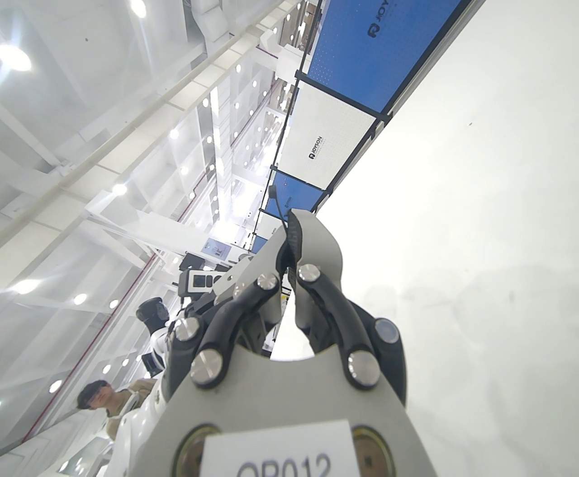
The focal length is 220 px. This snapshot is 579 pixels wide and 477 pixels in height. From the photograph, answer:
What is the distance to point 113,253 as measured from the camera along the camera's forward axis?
6928 mm

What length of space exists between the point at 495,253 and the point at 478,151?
104 millimetres

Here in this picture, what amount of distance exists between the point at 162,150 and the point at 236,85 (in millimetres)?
4064

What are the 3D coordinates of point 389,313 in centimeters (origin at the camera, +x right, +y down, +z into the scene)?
(9.8, 8.8, 20.8)

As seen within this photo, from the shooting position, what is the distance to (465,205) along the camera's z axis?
176 millimetres

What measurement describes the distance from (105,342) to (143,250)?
11.488 feet

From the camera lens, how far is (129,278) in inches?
310.28

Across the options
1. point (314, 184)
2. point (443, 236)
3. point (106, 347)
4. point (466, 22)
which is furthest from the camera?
point (106, 347)

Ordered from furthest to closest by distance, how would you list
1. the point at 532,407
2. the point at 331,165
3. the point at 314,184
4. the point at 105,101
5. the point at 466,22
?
1. the point at 105,101
2. the point at 314,184
3. the point at 331,165
4. the point at 466,22
5. the point at 532,407

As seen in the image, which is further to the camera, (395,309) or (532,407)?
(395,309)

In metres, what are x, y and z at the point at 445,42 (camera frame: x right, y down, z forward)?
(1.235, -1.520, 1.667)

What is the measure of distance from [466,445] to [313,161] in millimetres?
3016

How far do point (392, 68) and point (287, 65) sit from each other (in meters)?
8.428

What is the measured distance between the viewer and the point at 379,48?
5.919 ft

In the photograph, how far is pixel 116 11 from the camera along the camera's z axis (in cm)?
499.0

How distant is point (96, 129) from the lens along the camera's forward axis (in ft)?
18.829

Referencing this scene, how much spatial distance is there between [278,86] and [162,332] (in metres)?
10.010

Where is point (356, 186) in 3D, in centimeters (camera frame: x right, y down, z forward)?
(14.6, -9.6, 47.1)

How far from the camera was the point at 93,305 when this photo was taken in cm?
694.0

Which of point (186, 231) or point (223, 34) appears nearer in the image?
point (186, 231)

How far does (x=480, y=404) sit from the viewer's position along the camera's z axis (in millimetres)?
112

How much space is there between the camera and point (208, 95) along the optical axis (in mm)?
7443
